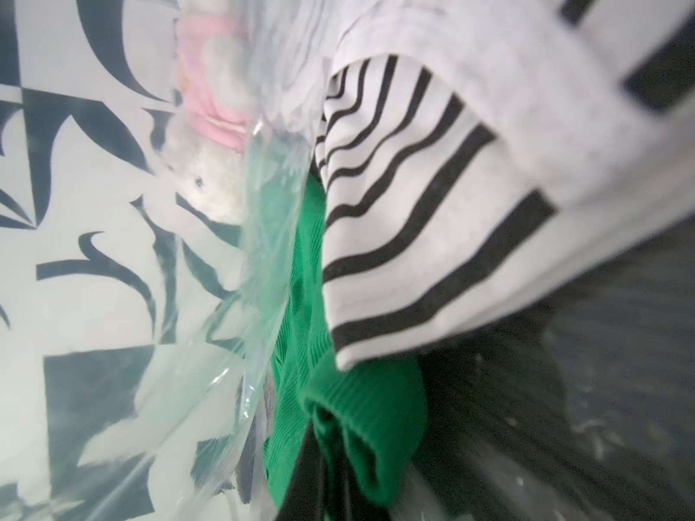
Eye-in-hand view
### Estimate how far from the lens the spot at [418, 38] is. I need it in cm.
Roughly 7.0 cm.

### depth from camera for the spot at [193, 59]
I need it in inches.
Roughly 10.1 in.

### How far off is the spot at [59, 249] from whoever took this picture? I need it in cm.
Roughly 39.0 cm.

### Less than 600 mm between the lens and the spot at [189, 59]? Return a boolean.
True

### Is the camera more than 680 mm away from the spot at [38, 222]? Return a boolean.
False

